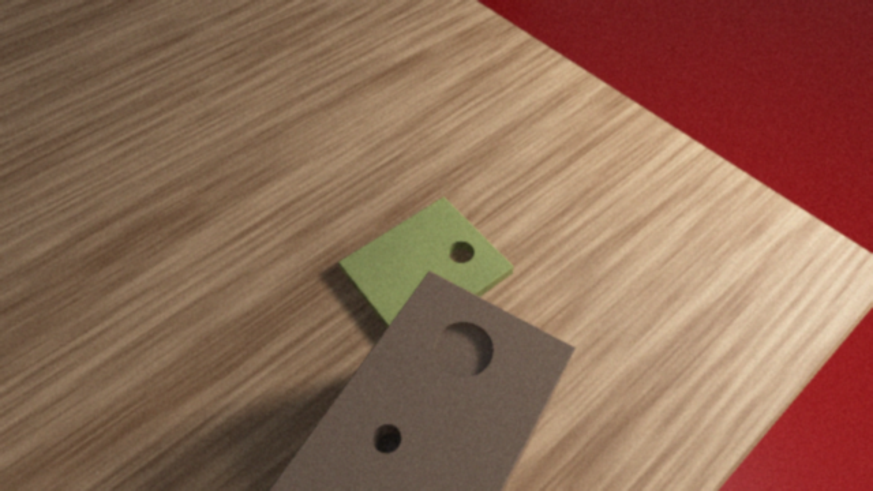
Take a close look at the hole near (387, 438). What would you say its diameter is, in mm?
Roughly 10 mm.
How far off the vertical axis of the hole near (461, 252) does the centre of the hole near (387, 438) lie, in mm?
Roughly 125 mm.
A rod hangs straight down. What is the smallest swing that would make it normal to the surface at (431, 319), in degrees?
Roughly 0 degrees.
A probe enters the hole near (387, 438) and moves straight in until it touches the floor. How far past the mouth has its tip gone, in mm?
Roughly 13 mm.
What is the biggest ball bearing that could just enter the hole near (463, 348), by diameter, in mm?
Roughly 23 mm.
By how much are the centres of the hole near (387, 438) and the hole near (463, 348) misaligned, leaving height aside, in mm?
Roughly 43 mm.
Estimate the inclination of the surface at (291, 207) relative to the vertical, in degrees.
Roughly 90 degrees.
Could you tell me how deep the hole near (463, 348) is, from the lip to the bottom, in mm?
Roughly 3 mm.
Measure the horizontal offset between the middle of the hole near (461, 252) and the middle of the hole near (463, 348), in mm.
Roughly 89 mm.
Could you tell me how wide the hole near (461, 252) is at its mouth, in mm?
Roughly 15 mm.
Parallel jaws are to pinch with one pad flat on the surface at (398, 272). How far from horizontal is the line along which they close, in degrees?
Roughly 90 degrees.
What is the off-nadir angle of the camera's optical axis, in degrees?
Roughly 33 degrees.
